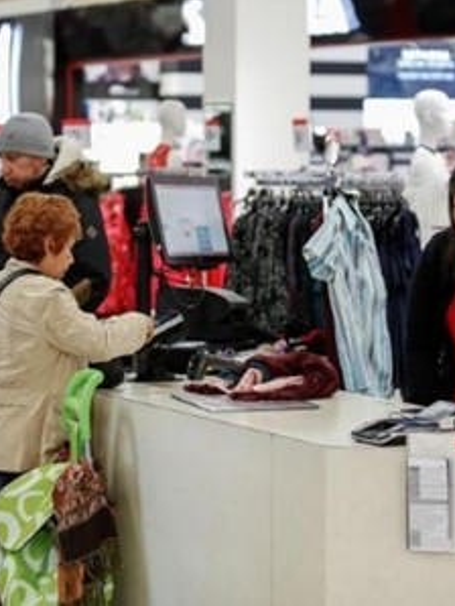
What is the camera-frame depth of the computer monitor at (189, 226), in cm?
653.9
